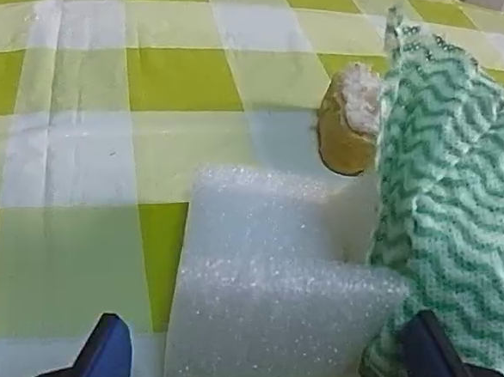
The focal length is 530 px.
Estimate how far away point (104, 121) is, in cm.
23.8
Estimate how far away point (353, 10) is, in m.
0.37
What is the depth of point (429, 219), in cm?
12.4
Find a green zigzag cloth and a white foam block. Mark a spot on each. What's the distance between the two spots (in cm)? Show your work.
Green zigzag cloth: at (497, 254), depth ~ 12.4 cm
White foam block: at (265, 288), depth ~ 12.6 cm
Offset in the image plane ~ 5.9 cm
Depth offset = 12.6 - 12.4 = 0.2 cm
Straight-line distance = sqrt(offset in the image plane**2 + depth offset**2) = sqrt(5.9**2 + 0.2**2) = 5.9 cm
